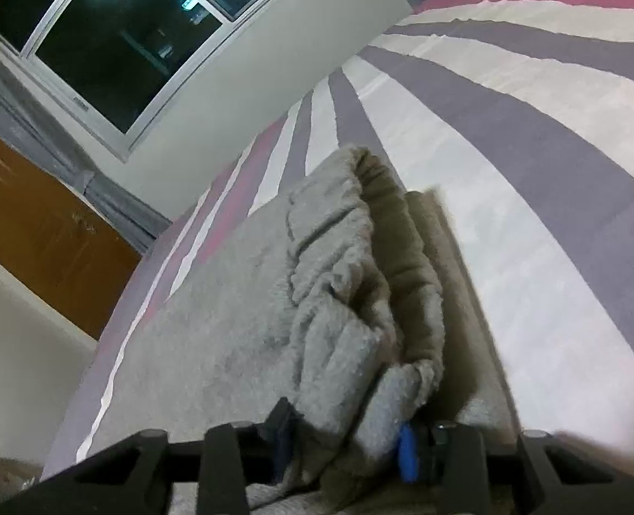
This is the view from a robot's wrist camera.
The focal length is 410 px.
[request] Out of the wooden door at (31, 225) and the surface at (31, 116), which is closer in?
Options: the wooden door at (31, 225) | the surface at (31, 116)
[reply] the surface at (31, 116)
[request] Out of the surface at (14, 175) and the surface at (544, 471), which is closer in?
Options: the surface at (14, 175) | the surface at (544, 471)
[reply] the surface at (544, 471)
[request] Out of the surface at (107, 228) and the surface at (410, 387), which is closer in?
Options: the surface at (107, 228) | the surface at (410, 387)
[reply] the surface at (410, 387)
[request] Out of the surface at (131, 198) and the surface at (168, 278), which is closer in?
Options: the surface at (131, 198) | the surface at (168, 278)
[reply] the surface at (168, 278)
